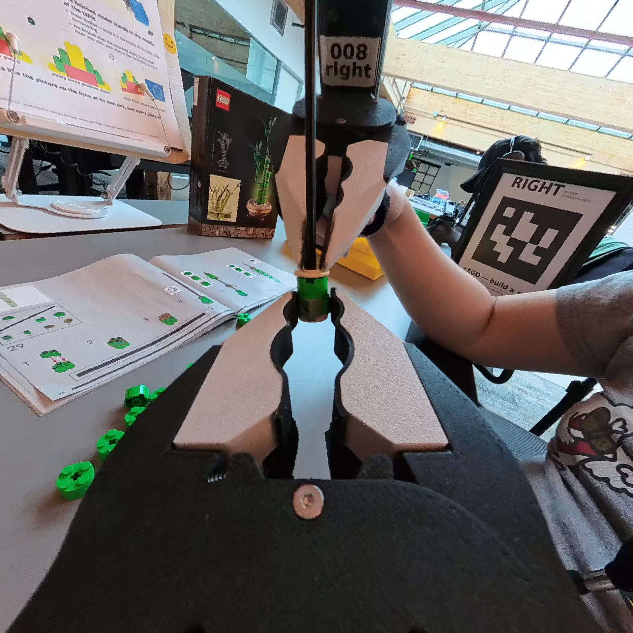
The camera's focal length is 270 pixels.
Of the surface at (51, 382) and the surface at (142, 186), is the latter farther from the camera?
Yes.
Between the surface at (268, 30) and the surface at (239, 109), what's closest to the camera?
The surface at (239, 109).
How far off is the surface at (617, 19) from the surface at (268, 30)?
562.6 centimetres.
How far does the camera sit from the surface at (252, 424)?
6.8 centimetres.
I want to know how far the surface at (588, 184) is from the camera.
49.4 centimetres.
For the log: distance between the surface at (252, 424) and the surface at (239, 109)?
58.8 centimetres.
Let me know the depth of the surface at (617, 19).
417.7 centimetres.
